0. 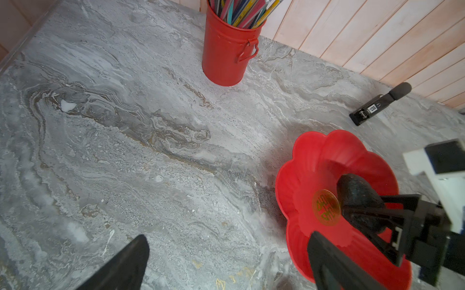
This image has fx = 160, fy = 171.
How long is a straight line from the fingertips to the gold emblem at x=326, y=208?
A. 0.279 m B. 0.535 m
A
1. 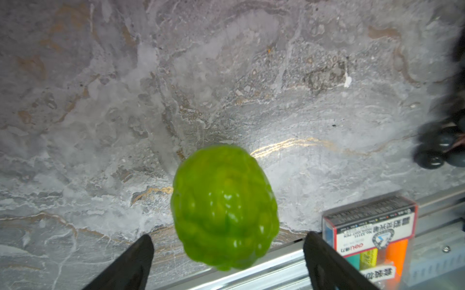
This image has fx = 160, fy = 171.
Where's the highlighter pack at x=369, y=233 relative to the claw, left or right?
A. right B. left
A
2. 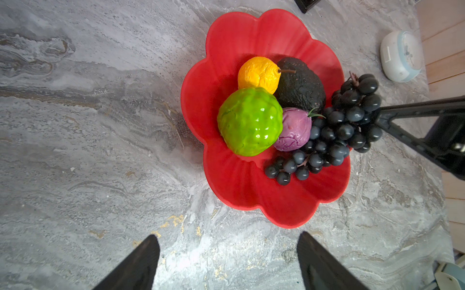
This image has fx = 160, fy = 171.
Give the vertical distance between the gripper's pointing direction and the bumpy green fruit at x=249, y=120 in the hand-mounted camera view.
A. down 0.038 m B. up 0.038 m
B
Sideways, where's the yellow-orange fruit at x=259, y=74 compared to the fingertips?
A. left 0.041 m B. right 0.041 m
B
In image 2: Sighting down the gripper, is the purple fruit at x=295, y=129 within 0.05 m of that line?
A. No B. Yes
A
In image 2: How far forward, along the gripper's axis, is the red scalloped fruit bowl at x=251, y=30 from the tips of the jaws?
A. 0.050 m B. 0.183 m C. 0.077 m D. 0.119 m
B
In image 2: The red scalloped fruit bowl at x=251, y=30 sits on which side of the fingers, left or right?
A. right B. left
A
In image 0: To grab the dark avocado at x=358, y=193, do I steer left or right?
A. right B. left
A
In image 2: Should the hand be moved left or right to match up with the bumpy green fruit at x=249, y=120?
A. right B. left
A
